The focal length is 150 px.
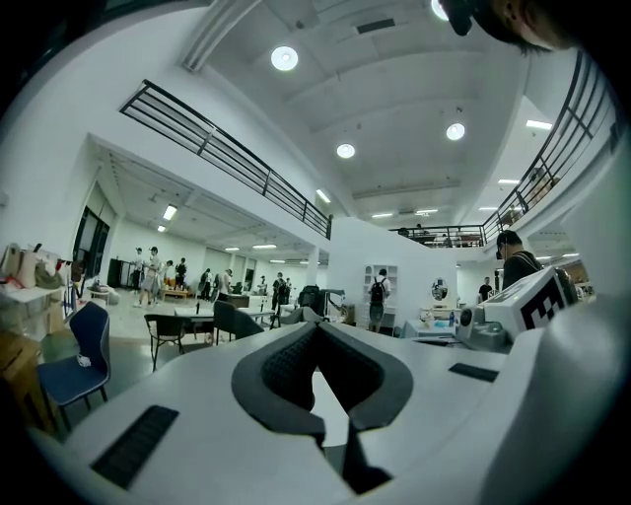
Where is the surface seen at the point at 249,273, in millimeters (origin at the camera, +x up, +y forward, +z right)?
(-1185, 6784, -3162)

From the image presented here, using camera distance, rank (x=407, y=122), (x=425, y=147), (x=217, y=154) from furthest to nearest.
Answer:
1. (x=425, y=147)
2. (x=407, y=122)
3. (x=217, y=154)

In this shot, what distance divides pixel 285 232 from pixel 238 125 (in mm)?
2932

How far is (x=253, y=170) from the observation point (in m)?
3.138

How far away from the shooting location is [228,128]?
8.174ft

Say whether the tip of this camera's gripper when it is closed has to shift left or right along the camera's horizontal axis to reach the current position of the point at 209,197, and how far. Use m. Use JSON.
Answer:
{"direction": "left", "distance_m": 2.316}

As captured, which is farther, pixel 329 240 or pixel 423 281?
pixel 329 240

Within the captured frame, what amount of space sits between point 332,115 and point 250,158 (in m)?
3.152

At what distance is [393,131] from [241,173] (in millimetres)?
5003

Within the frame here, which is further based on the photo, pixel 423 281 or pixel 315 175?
pixel 315 175

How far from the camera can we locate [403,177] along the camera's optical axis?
5906 mm

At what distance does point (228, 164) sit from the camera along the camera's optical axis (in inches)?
97.68

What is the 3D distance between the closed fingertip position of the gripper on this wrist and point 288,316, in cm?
244.2

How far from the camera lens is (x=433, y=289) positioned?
3604 millimetres

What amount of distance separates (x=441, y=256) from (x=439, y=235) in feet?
8.247

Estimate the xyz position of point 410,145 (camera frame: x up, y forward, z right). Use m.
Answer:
(3.810, 4.290, 3.479)

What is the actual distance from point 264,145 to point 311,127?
217.5cm

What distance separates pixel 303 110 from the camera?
3.830 metres

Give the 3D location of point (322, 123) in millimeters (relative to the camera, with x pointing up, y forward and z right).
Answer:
(4294, 4230, 242)

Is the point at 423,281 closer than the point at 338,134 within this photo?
Yes

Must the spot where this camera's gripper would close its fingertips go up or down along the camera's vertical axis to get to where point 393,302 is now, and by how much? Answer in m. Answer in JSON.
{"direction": "down", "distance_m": 1.517}

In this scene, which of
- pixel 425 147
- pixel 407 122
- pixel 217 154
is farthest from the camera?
pixel 425 147

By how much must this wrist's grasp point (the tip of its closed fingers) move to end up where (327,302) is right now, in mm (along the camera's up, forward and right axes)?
(-1349, 3680, 308)

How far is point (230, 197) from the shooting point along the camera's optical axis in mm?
2462

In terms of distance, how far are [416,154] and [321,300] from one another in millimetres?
6269

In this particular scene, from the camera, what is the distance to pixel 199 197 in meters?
2.732

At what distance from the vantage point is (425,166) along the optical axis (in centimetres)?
497.0
